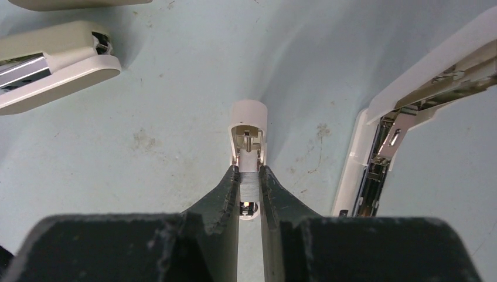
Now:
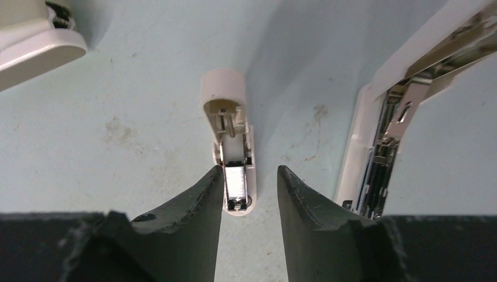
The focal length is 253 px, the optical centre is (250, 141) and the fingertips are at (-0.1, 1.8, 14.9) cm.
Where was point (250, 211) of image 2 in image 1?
[256, 216]
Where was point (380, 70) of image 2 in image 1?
[375, 98]
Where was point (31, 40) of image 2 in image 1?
[78, 64]
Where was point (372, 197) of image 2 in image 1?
[365, 208]
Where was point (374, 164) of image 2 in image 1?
[368, 180]
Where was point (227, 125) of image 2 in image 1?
[243, 143]
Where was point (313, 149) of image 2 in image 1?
[315, 163]
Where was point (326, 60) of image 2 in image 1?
[330, 85]
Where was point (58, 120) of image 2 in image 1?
[92, 129]
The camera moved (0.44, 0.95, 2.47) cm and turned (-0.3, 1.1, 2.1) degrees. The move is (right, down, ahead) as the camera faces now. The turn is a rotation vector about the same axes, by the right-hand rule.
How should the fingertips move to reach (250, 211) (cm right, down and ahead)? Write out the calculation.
In image 1: (256, 216)
Lens distortion: small
Corrected for the turn = (256, 216) rotated by (0.3, -1.1, -2.1) degrees = (254, 214)
Shift in x = 254 - 250 = 4 px, too small to triangulate
Depth ≈ 19.2 cm
Right of the camera = (x - centre x) · depth / focal length = (250 - 250) · 19.2 / 253 = 0.0 cm
Down from the camera = (y - centre y) · depth / focal length = (211 - 141) · 19.2 / 253 = 5.3 cm
From the fingertips = (right, down, depth) - fingertips = (0.0, 5.3, 19.2) - (-0.1, 1.8, 14.9) = (0.1, 3.5, 4.3) cm
Would closing now pinch that exact spot? no
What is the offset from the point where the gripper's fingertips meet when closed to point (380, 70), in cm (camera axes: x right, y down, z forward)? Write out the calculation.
In image 1: (375, 98)
Lens distortion: small
Corrected for the turn = (375, 98) rotated by (0.3, -1.1, -2.1) degrees = (367, 93)
Shift in y = 93 - 70 = 23 px
Pixels from centre = 93 - 141 = -48 px
Depth = (focal length · move down - pixels from centre · move ahead) / shift = (253 · 0.95 - (-48) · 2.47) / 23 = (240.35 - (-118.56)) / 23 = 358.91 / 23 = 15.6 cm
Right of the camera = (x - centre x) · depth / focal length = (380 - 250) · 15.6 / 253 = 8.0 cm
Down from the camera = (y - centre y) · depth / focal length = (70 - 141) · 15.6 / 253 = -4.4 cm
From the fingertips = (right, down, depth) - fingertips = (8.0, -4.4, 15.6) - (-0.1, 1.8, 14.9) = (8.1, -6.2, 0.7) cm
Would closing now pinch that exact spot? no
